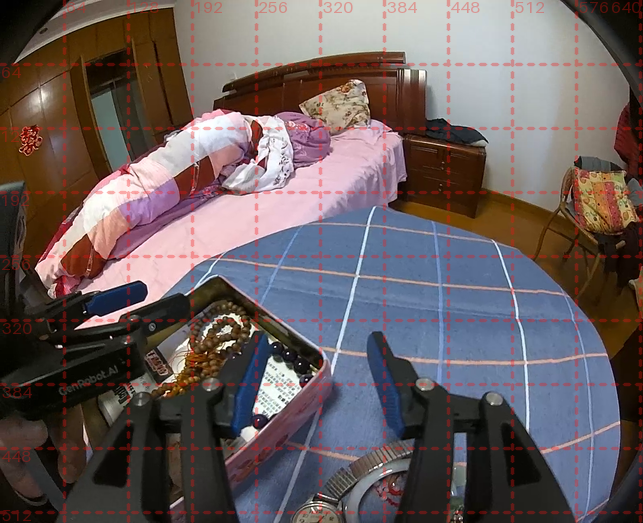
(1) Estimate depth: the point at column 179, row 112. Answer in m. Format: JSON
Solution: {"result_m": 2.178}
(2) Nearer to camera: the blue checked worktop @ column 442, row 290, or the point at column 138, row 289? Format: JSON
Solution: {"result": "point at column 138, row 289"}
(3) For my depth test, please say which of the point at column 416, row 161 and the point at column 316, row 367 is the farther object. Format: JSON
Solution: {"result": "point at column 416, row 161"}
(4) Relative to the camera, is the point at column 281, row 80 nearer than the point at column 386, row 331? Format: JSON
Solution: {"result": false}
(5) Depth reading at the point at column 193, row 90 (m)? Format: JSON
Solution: {"result_m": 2.090}
